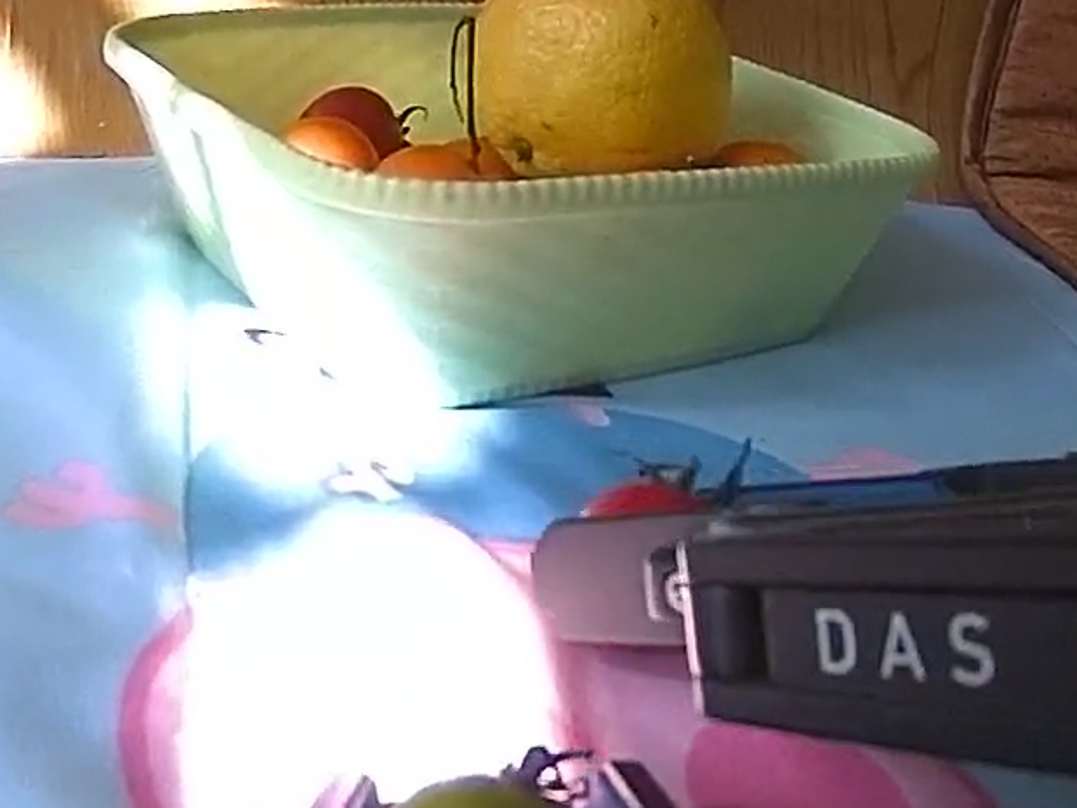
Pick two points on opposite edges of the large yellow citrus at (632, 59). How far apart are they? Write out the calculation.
Physical size ≈ 6.3 cm
Opposite edges: (469, 59), (730, 59)
Apparent size = 730 - 469 = 261 px
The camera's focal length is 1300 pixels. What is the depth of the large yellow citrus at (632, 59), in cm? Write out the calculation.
Depth = focal length × physical size / apparent size = 1300 × 6.3 / 261 = 31.4 cm
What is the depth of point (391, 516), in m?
0.227
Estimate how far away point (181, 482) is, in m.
0.230
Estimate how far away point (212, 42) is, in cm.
34.7
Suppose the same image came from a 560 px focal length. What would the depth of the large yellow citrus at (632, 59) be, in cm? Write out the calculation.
Depth = focal length × physical size / apparent size = 560 × 6.3 / 261 = 13.5 cm
